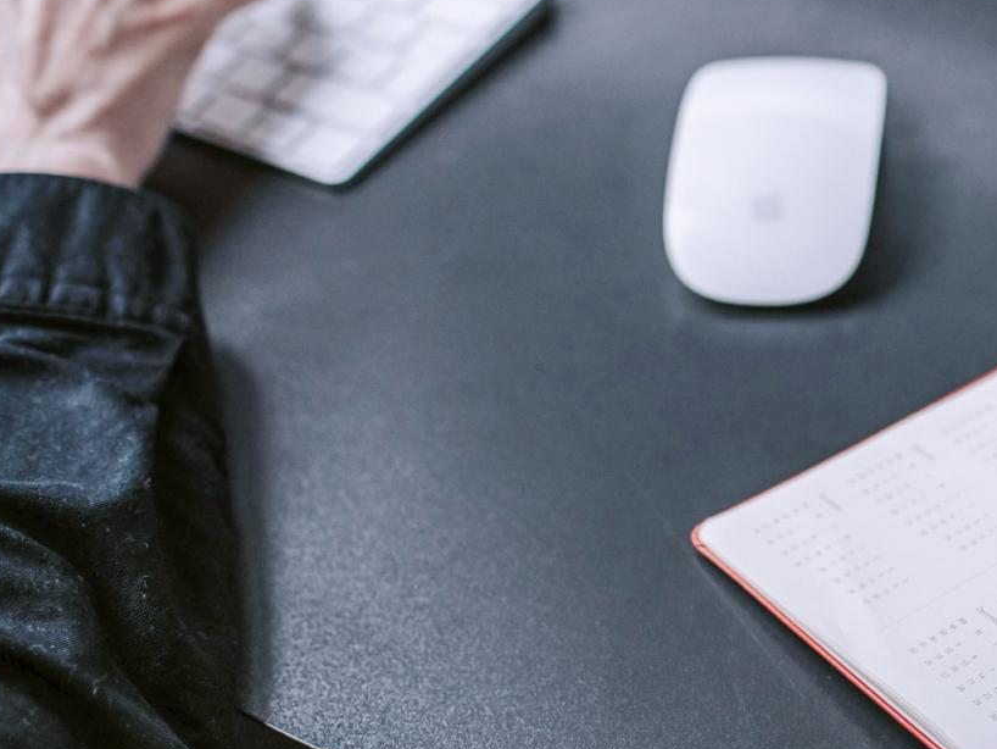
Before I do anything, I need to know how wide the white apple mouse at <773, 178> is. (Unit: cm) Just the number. 6.4
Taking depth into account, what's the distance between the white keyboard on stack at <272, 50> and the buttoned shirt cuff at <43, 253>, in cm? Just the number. 15.1
